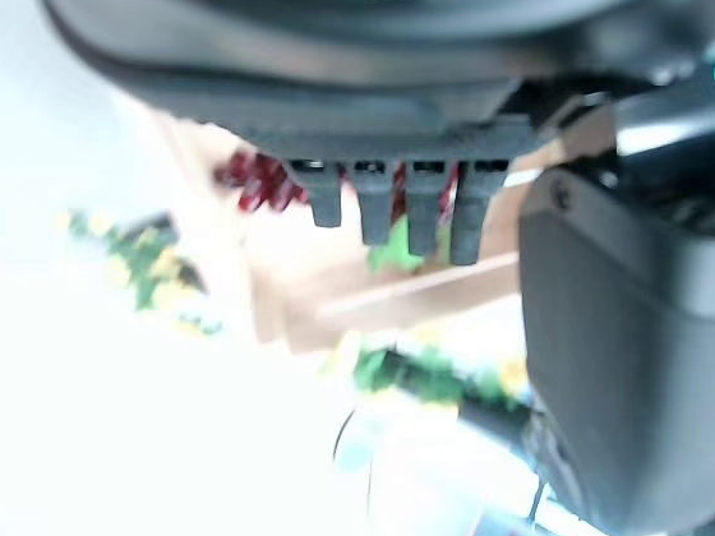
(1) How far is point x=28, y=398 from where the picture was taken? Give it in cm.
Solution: About 52.7 centimeters from the camera.
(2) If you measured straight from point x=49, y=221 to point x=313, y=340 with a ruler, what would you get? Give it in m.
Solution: About 0.409 meters.
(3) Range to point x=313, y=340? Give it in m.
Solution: 0.311 meters.
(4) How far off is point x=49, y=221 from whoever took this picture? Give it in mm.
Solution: About 511 millimeters.
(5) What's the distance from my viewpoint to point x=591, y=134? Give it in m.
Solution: Approximately 0.060 meters.
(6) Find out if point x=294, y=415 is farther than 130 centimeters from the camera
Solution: no
